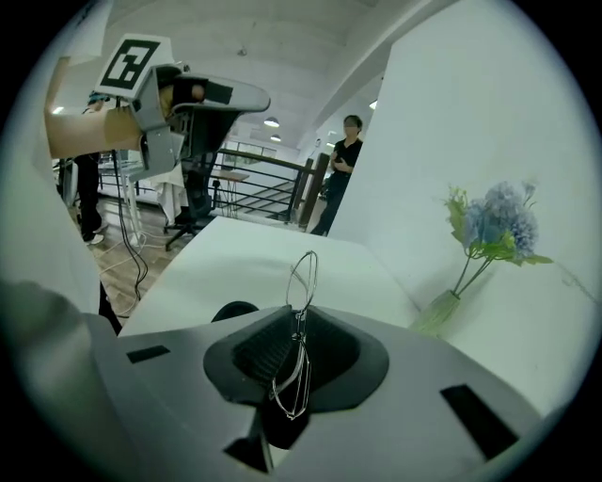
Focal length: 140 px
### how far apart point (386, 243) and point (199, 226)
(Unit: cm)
158.0 cm

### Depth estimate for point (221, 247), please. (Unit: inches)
12.0 in

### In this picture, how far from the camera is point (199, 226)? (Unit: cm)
128.2 cm

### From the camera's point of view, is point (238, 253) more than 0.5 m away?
no

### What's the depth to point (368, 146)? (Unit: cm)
67.9 cm

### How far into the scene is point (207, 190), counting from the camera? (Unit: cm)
111.5 cm

